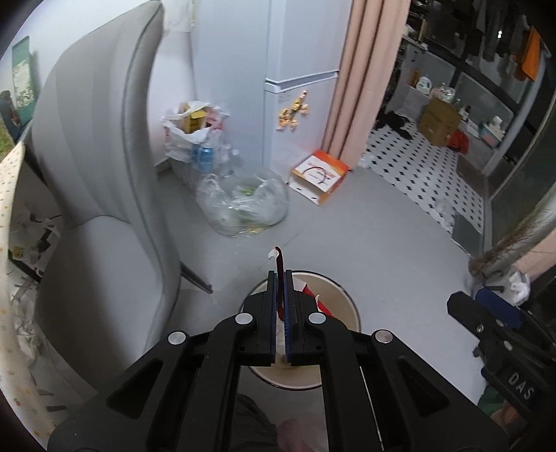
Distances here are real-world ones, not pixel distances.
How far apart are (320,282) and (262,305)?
1.195 ft

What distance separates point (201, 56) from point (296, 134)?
572mm

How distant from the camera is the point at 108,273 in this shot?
1.173ft

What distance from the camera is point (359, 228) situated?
1004 millimetres

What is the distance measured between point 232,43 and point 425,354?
4.862 ft

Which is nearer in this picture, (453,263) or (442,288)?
(442,288)

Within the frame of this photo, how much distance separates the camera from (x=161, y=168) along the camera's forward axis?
3.520 feet

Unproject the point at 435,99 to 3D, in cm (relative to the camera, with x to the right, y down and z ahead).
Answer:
(160.8, -127.8, 146.7)

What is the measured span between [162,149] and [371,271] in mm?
1228

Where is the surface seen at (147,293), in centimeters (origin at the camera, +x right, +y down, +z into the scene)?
(-25.6, 13.3, 35.0)

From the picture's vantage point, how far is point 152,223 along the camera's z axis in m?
0.266

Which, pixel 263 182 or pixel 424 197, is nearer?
pixel 263 182

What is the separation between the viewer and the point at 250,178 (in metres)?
0.816

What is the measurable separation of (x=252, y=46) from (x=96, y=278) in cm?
79.9

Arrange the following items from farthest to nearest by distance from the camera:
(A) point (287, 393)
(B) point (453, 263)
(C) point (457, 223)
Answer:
(C) point (457, 223), (B) point (453, 263), (A) point (287, 393)

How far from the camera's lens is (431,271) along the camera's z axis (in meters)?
0.894

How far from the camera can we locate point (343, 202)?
1090 millimetres

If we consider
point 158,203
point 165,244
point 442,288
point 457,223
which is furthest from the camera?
point 457,223

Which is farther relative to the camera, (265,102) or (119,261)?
(265,102)

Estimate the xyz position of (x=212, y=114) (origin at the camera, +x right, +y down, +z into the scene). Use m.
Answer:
(-0.299, -0.505, 0.856)

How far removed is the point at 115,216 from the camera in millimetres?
436

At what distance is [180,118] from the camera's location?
808 mm

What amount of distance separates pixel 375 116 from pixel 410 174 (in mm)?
674
